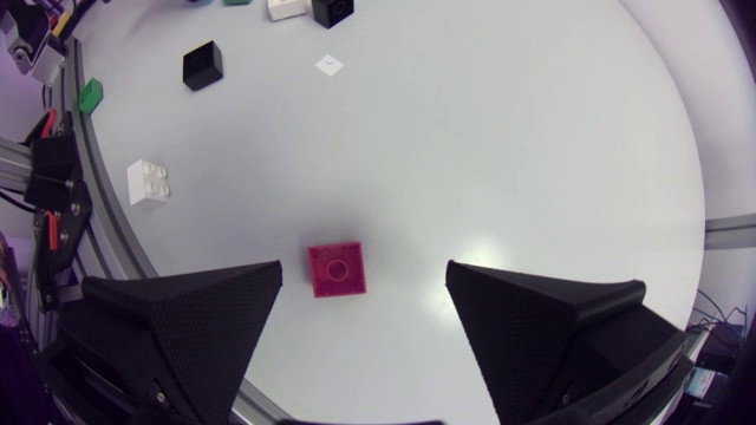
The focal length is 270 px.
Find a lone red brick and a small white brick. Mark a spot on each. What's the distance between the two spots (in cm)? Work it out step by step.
Lone red brick: at (337, 268), depth ≈ 16.2 cm
Small white brick: at (149, 184), depth ≈ 15.2 cm
Gap in the image plane ≈ 15.4 cm
Depth gap = 16.2 - 15.2 = 1.0 cm
Total distance = √(gap in the image plane² + depth gap²) = √(15.4² + 1.0²) = 15.4 cm
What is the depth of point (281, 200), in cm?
18.1
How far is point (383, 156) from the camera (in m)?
0.187
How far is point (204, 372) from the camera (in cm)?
4.8
